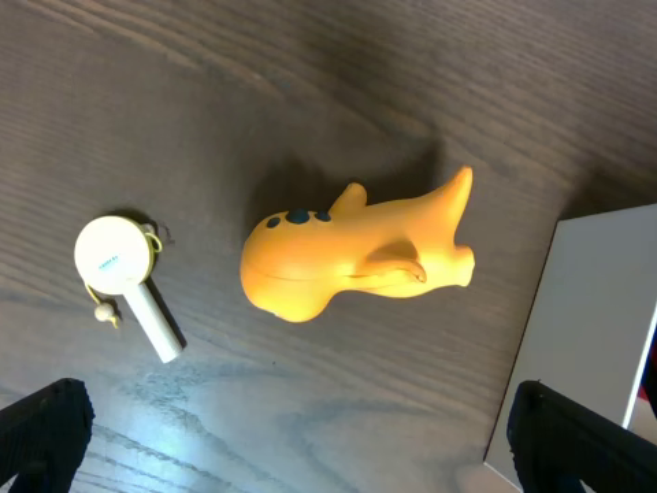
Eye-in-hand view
From the lens, the short handle is about 28.6 centimeters away.
To be in line with the short handle, the fingertips should slide 9.3 centimeters left.
From the lens, the yellow toy is about 25.0 centimeters away.
